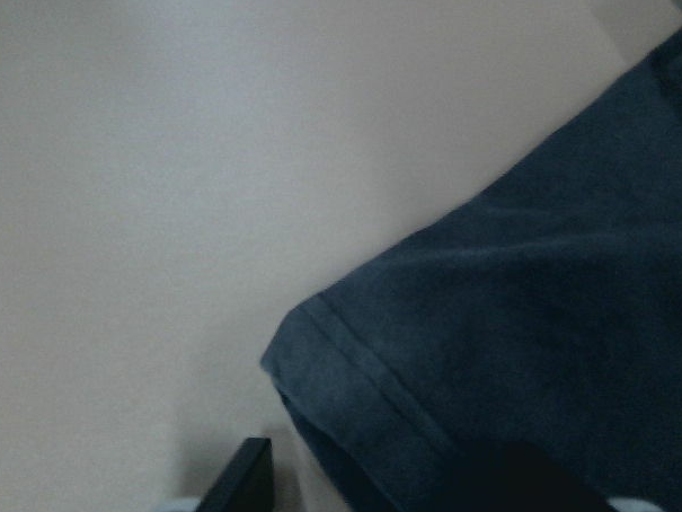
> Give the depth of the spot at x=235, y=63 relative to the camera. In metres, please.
Around 0.197 metres.
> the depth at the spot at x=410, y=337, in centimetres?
Around 15.7 centimetres.
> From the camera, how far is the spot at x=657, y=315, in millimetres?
Around 159 millimetres.
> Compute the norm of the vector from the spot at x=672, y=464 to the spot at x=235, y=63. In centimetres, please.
Around 19.3 centimetres.
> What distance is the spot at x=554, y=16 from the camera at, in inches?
Around 8.1 inches.
